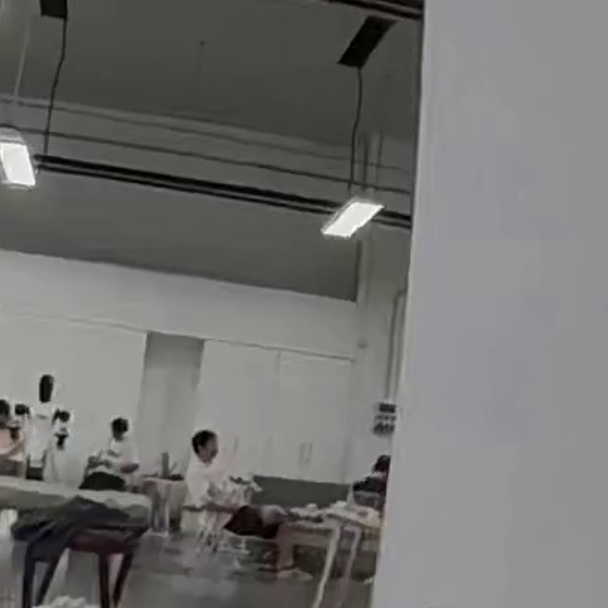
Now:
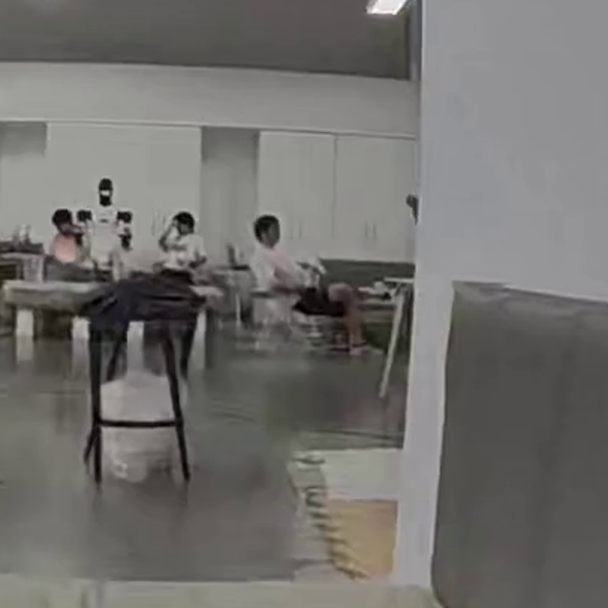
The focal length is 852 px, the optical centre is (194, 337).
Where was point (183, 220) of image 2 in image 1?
[119, 426]
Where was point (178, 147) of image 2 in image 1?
[123, 349]
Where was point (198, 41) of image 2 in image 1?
[153, 248]
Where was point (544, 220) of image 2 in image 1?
[532, 568]
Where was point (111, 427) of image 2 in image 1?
out of view
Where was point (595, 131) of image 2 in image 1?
[599, 497]
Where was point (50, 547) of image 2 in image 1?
out of view
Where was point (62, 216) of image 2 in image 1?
out of view
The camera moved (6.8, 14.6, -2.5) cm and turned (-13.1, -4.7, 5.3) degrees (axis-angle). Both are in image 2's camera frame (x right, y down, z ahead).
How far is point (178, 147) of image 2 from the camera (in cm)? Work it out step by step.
In image 1: (123, 349)
Lens distortion: small
Corrected for the turn = (123, 349) rotated by (13.1, 4.7, -5.3) degrees = (185, 155)
Shift in y = 155 − 147 = 8 px, too small to triangulate
Depth ≈ 807.5 cm
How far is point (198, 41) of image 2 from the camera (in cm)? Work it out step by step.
In image 1: (153, 248)
Lens distortion: too large to triangulate
Depth ≈ 819.5 cm
